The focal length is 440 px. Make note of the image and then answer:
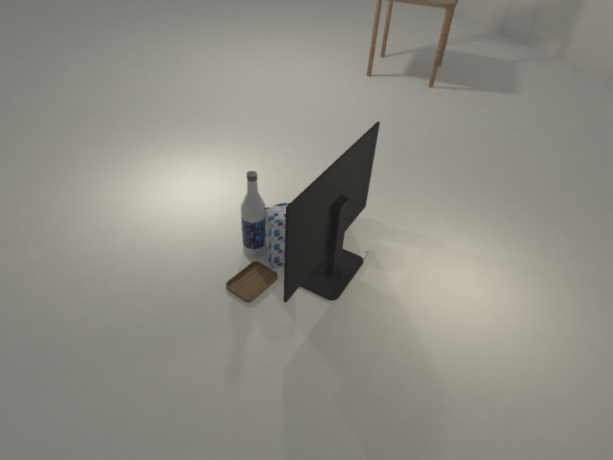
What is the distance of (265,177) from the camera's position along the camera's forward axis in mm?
1800

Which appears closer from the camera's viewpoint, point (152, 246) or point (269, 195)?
point (152, 246)

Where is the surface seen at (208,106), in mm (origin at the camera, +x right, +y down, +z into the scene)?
(-508, -635, 2275)

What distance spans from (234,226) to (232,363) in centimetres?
55.4

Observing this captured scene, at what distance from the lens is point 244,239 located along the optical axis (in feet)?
4.593

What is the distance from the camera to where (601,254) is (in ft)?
5.027

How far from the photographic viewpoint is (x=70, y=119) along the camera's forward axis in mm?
2100

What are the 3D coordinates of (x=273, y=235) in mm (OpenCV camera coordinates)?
(-97, 17, 1312)

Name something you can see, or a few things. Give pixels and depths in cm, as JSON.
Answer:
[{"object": "bottle", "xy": [253, 219], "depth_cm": 133.0}, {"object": "monitor", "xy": [327, 222], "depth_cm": 123.2}, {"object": "box", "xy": [275, 234], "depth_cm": 131.3}, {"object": "tray", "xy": [251, 281], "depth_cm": 135.1}]

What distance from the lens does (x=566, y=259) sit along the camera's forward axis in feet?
4.937

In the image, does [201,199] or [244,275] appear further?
[201,199]

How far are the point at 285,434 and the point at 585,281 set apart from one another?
3.556 ft

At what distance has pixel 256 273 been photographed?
137.9 centimetres

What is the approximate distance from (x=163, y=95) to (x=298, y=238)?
5.406 feet

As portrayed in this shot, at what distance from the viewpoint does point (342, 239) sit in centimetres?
132.9

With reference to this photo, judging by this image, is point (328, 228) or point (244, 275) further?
point (244, 275)

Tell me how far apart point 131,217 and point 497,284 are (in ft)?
4.124

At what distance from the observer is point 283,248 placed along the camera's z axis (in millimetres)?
1359
